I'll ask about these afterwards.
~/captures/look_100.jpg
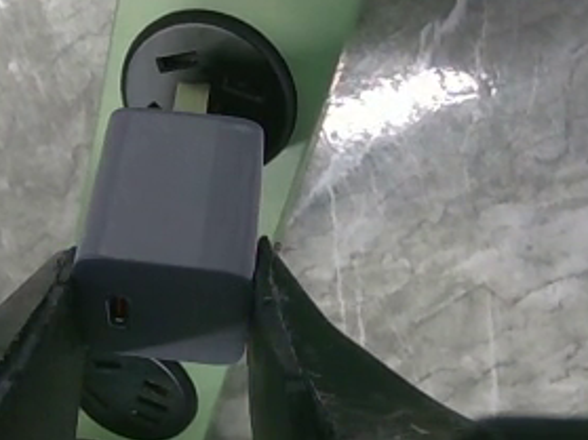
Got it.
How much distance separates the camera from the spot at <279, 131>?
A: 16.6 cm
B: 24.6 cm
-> A
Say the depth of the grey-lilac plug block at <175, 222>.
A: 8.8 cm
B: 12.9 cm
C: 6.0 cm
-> B
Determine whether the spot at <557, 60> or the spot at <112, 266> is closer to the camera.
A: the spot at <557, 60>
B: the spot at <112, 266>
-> B
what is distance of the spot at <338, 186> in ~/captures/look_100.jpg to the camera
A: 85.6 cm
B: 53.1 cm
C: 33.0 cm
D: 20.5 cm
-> D
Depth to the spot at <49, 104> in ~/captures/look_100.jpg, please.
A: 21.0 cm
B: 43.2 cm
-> A
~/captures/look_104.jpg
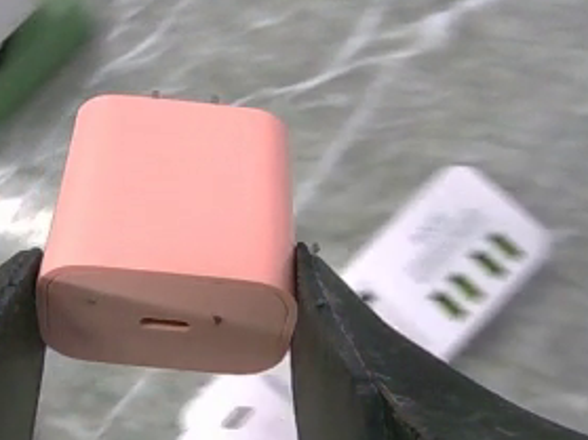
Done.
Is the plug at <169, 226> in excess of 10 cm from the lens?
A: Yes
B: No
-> A
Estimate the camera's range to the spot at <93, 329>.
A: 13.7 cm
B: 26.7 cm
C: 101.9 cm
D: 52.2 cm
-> A
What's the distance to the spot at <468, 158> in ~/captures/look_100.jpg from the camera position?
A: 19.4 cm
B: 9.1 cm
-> A
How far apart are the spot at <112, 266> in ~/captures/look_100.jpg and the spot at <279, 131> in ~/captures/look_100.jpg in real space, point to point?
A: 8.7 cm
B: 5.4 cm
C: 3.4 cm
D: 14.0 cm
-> B
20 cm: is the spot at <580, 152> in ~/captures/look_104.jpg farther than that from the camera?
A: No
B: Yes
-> B
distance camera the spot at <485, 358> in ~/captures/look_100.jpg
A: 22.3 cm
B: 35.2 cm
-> A
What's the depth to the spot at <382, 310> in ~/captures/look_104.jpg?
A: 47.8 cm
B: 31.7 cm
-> B
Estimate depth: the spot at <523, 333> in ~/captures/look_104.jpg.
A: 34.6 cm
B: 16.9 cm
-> A
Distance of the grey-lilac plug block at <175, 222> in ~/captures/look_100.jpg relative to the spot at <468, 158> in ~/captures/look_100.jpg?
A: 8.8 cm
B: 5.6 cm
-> A
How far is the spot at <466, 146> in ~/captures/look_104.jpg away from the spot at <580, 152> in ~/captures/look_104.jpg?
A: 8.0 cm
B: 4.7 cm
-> B
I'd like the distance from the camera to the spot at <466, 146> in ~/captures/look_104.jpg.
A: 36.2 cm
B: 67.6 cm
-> A
